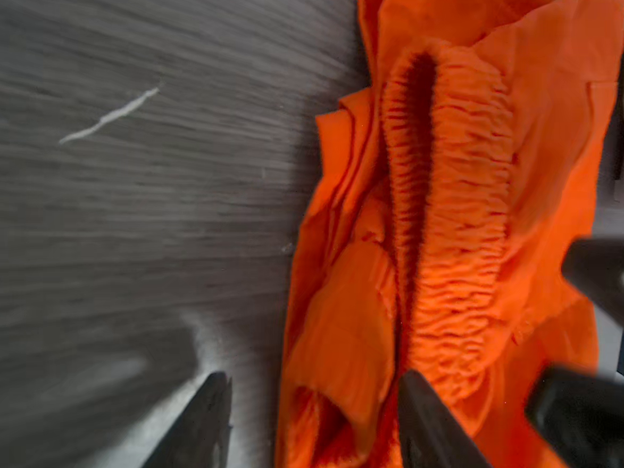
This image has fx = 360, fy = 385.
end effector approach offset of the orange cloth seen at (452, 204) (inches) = 1.2
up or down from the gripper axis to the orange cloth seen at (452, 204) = up
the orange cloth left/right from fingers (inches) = 1.7 right
